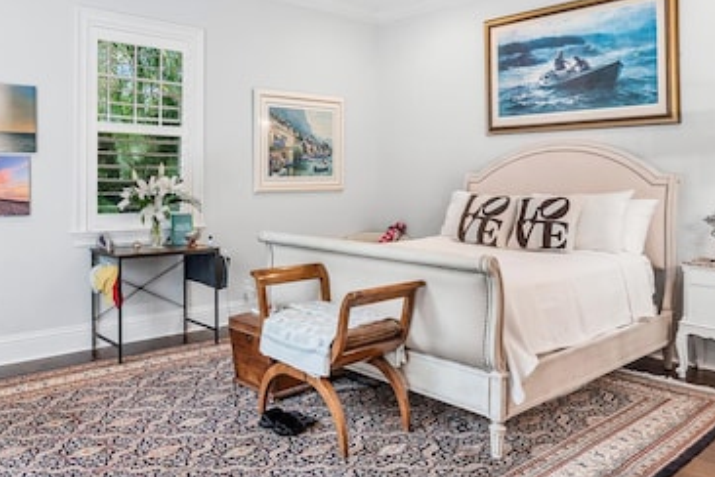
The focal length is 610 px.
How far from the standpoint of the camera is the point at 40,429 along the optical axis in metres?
2.78

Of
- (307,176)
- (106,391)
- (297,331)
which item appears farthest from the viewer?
(307,176)

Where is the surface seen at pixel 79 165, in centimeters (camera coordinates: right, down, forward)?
(-189, -49, 390)

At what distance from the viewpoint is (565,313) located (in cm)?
326

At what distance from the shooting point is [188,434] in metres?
2.83

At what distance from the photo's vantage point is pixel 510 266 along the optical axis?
3.47 metres

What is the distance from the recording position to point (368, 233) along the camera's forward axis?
5.95 meters

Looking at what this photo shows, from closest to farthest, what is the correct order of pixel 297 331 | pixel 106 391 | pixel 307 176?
pixel 297 331, pixel 106 391, pixel 307 176

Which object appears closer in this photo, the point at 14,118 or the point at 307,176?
the point at 14,118

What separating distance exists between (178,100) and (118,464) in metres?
2.80

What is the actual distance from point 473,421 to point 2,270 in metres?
2.87

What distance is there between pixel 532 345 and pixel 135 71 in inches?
123

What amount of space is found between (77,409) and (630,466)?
2.54 m

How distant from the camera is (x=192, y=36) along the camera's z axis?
4.48 m

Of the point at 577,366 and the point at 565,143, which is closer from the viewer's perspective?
the point at 577,366

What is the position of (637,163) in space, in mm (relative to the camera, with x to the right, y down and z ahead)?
(1903, -542, 4529)

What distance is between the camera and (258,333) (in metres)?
3.15

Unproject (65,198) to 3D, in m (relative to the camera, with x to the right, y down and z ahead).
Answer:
(-1.95, -0.26, 3.85)

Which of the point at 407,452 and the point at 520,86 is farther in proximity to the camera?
the point at 520,86

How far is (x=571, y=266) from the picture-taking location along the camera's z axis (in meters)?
3.55

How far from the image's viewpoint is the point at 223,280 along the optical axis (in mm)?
4214

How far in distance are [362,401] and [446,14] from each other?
12.1ft

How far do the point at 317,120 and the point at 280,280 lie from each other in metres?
2.67
